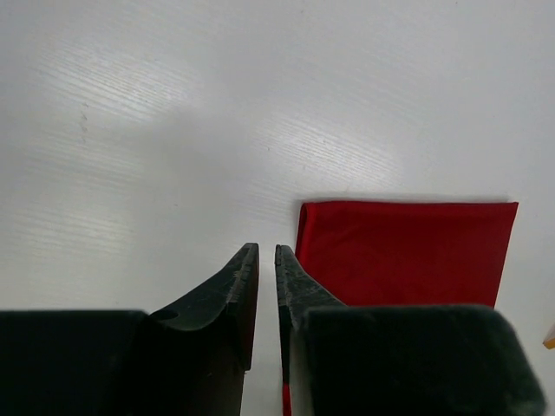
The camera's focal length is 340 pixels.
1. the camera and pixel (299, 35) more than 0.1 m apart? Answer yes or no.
yes
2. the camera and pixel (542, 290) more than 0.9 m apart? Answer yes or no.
no
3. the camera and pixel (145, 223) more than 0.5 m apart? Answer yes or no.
no
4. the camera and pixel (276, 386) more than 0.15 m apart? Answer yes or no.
yes
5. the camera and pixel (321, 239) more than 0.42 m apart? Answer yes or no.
no
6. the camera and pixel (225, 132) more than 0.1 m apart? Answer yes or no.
yes
